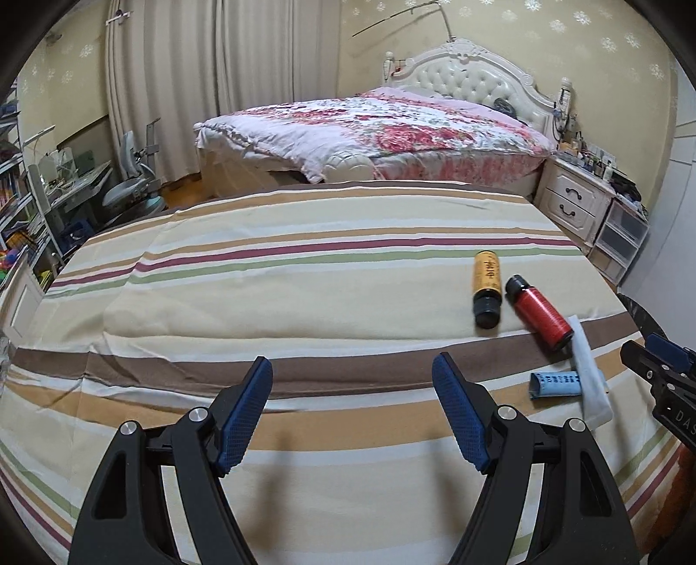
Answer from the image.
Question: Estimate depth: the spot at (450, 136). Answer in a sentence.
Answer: The photo places the spot at (450, 136) at a depth of 686 millimetres.

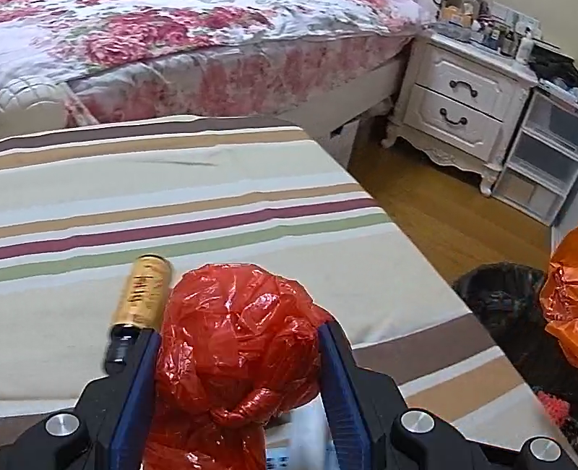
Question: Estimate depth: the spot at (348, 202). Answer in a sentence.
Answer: The photo places the spot at (348, 202) at a depth of 348 millimetres.

